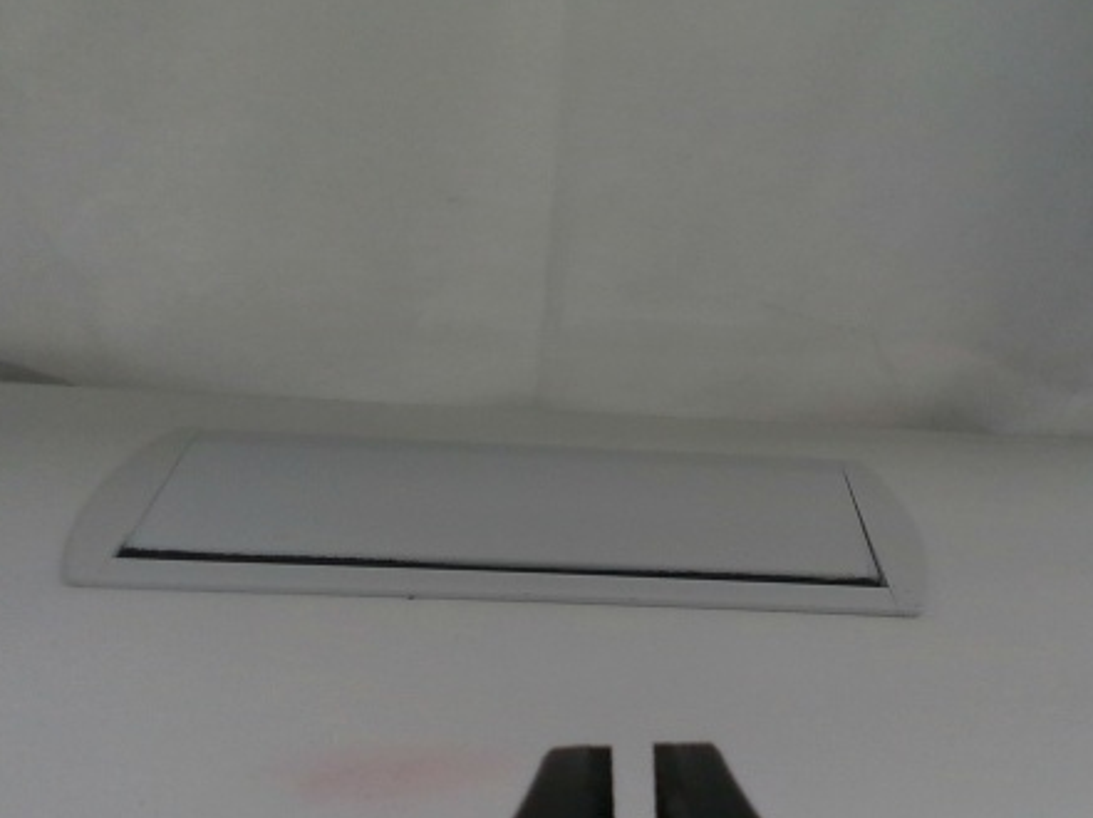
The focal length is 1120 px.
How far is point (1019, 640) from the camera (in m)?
0.430
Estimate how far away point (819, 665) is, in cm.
40.7
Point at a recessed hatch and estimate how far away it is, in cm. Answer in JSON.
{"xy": [286, 514], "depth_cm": 46.0}
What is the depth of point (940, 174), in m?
0.518
